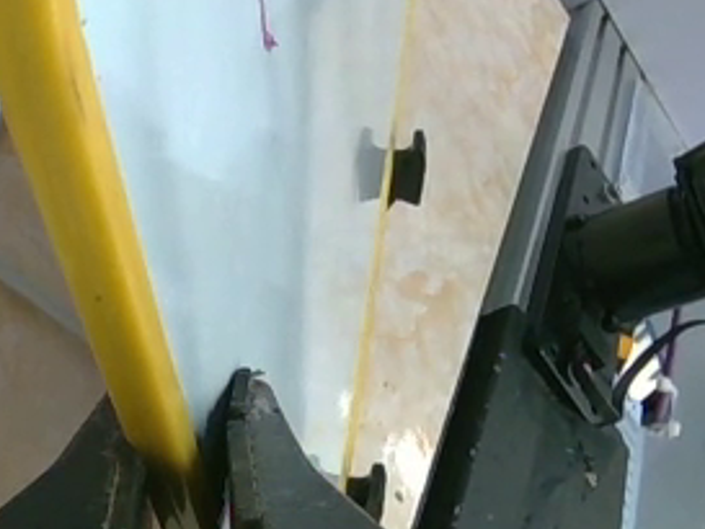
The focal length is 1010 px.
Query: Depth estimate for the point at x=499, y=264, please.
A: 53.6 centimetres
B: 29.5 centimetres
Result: A: 53.6 centimetres
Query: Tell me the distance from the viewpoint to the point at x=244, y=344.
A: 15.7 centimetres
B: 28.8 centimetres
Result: A: 15.7 centimetres
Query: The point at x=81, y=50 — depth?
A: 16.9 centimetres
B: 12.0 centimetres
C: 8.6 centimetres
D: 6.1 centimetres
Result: C: 8.6 centimetres
